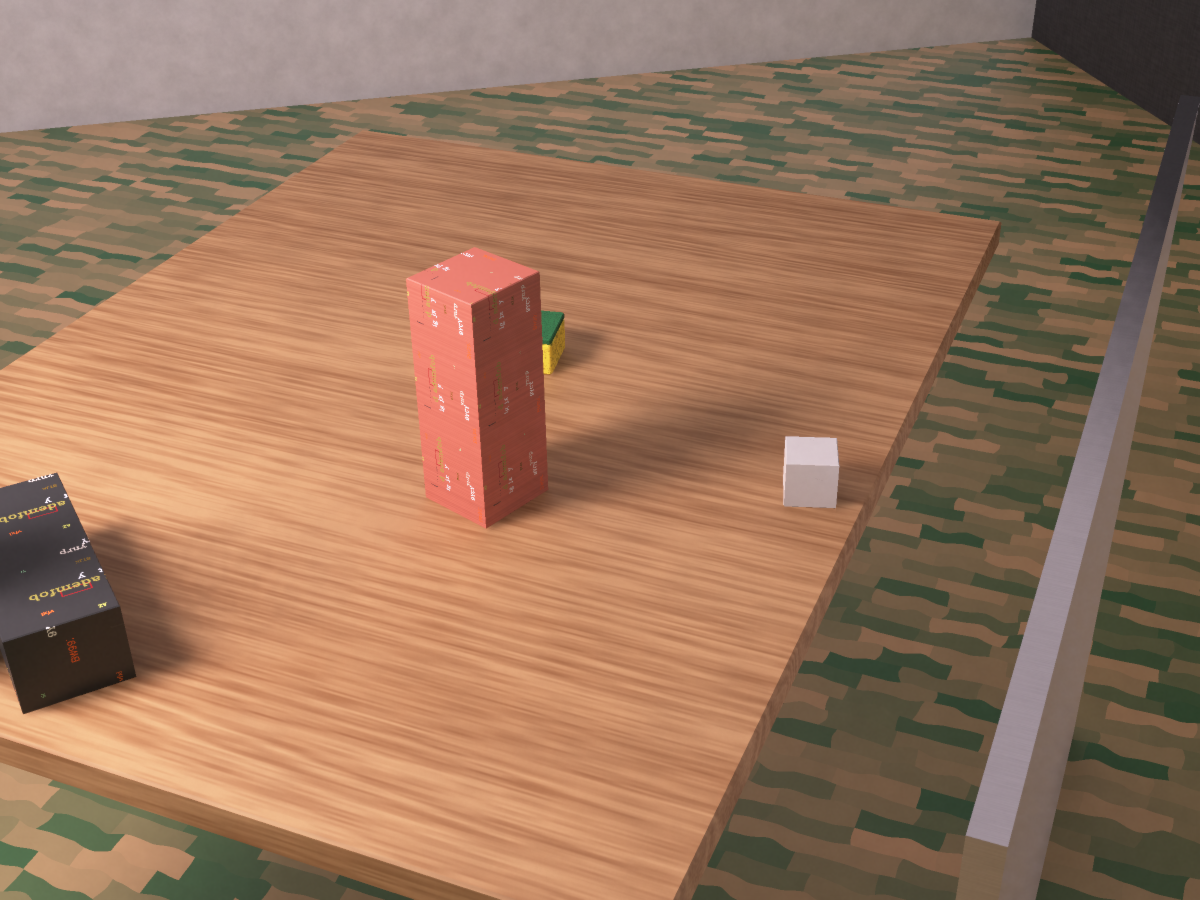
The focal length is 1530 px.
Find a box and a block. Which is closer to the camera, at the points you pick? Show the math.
Box: pixel (55, 600), depth ≈ 106.3 cm
Block: pixel (810, 472), depth ≈ 124.1 cm
Comparison: 106.3 < 124.1
Closer to the camera: box
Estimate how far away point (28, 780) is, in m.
2.024
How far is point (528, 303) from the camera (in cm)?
118.2
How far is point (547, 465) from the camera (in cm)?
132.0
